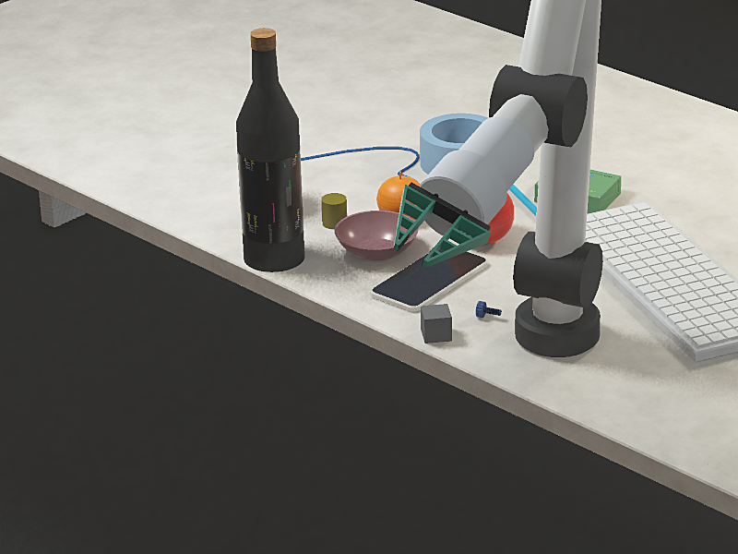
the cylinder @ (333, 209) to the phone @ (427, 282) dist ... 20cm.
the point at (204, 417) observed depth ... 403cm.
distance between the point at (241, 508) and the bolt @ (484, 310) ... 103cm.
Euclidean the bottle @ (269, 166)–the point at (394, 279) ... 20cm.
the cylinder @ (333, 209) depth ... 307cm.
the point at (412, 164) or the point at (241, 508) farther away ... The point at (241, 508).
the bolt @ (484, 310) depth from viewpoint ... 287cm.
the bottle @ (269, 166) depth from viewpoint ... 292cm.
